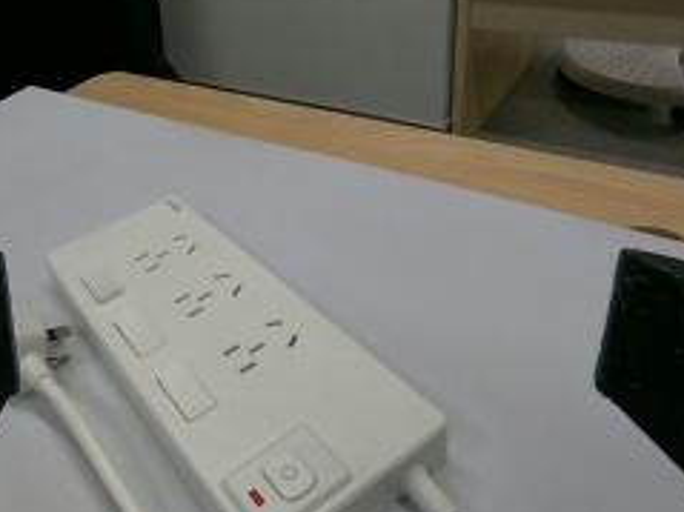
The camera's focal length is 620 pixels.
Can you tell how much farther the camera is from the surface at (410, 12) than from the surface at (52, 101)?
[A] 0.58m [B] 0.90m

[B] 0.90m

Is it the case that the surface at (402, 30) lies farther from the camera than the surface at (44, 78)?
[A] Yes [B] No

[A] Yes

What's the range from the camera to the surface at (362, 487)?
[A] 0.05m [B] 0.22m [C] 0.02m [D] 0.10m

[B] 0.22m

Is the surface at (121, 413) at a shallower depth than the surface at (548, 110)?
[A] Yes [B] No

[A] Yes

